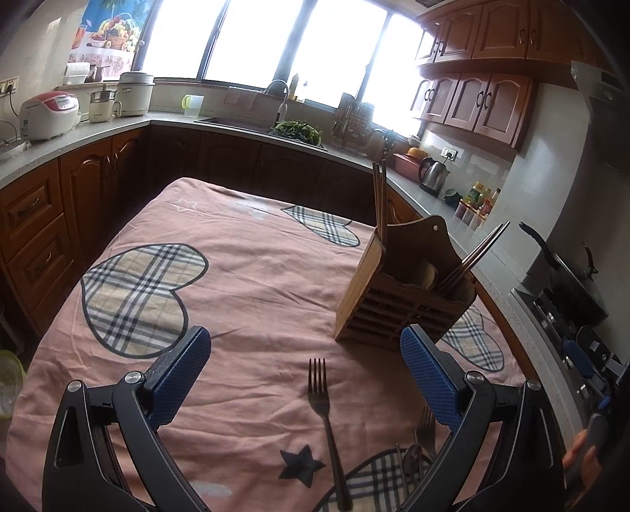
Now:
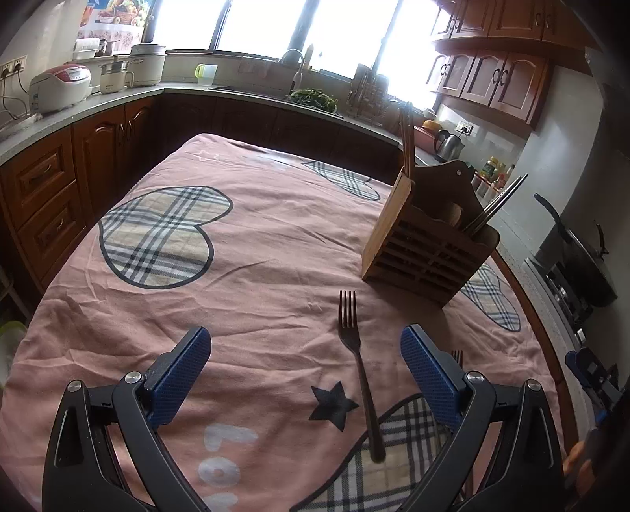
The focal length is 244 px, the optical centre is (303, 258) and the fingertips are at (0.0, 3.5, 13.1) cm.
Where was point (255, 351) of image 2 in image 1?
[228, 420]
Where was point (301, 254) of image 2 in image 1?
[273, 318]
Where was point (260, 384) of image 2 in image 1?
[233, 449]
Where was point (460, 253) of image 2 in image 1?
[434, 312]
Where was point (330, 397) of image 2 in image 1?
[298, 459]
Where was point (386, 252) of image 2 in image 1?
[358, 316]
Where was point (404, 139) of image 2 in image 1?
[376, 200]
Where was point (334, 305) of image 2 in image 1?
[304, 371]
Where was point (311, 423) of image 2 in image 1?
[280, 481]
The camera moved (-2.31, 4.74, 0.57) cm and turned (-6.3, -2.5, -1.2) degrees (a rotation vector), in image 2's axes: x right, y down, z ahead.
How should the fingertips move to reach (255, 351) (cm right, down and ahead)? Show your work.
In image 1: (228, 420)
Lens distortion: too large to triangulate
Estimated depth ≈ 19.0 cm
Right of the camera ≈ -4.0 cm
Down from the camera ≈ 7.7 cm
Offset = (right, down, depth) − fingertips = (-4.0, 7.7, 19.0) − (0.0, 3.5, 13.1) = (-4.0, 4.2, 5.9) cm
If I closed now, would that point be between the fingertips? no
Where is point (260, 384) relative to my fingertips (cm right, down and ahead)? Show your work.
In image 1: (233, 449)
Lens distortion: too large to triangulate
Estimated depth ≈ 16.9 cm
Right of the camera ≈ -3.3 cm
Down from the camera ≈ 9.8 cm
Offset = (right, down, depth) − fingertips = (-3.3, 9.8, 16.9) − (0.0, 3.5, 13.1) = (-3.3, 6.3, 3.8) cm
If I closed now, would that point be between the fingertips? no
